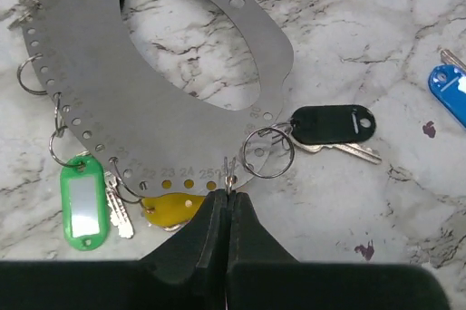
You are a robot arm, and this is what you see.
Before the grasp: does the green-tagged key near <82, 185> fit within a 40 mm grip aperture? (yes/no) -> Yes.
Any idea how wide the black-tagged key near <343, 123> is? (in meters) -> About 0.022 m.
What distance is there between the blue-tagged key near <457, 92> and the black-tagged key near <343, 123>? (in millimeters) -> About 72 mm.
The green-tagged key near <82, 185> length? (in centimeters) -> About 4.9 cm.
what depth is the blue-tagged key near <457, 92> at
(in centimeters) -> About 20.4 cm.
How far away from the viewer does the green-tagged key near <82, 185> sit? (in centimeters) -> About 18.6 cm.
